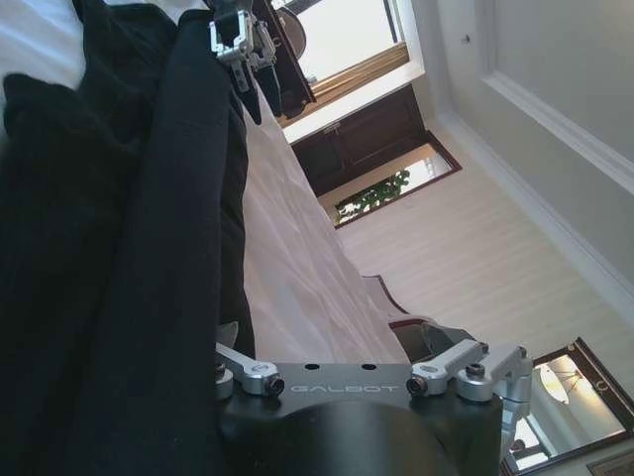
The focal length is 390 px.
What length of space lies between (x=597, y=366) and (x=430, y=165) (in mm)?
2994

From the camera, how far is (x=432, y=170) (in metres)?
5.058

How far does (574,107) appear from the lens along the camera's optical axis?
3.041 meters

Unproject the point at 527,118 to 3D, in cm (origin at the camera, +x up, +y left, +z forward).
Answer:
(112.5, -196.2, 351.6)

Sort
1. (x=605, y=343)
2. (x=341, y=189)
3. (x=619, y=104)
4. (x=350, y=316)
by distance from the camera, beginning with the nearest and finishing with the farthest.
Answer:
(x=350, y=316), (x=619, y=104), (x=605, y=343), (x=341, y=189)

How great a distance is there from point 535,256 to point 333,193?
2.757 m

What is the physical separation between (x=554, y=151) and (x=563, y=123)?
0.258 m

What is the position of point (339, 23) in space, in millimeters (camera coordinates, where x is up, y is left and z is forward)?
(2477, -302, 4372)

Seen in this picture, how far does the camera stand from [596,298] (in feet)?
10.826

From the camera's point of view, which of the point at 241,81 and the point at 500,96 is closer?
the point at 241,81

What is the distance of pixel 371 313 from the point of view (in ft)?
3.911

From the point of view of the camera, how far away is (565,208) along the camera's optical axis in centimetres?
362.6

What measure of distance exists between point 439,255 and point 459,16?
2394 millimetres

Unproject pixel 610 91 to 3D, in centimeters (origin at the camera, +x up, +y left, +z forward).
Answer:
(101.9, -202.5, 261.3)

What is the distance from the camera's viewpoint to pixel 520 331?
3.389 m

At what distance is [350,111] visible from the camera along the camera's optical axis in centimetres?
471.7

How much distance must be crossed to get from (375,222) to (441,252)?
91.8cm

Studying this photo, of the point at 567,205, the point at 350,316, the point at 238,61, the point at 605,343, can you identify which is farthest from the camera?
the point at 567,205

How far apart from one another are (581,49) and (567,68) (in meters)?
0.239

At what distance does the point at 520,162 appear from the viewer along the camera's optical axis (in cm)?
403.3

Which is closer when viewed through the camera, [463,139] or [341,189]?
[463,139]

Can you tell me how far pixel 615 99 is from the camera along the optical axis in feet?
8.560

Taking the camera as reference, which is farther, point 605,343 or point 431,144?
point 431,144
